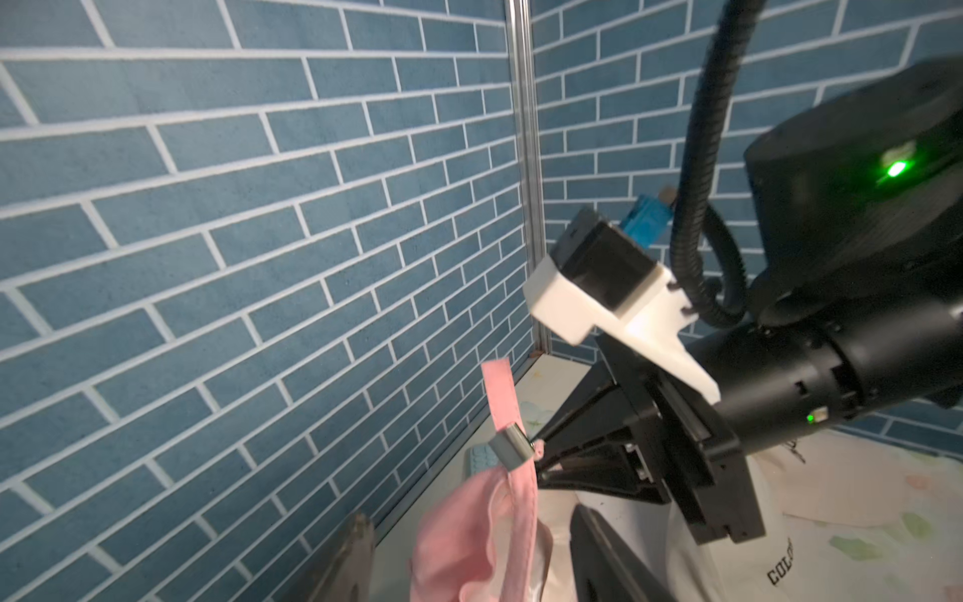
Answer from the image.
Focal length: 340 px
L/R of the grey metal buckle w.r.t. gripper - Right
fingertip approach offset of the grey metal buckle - 2.5 inches
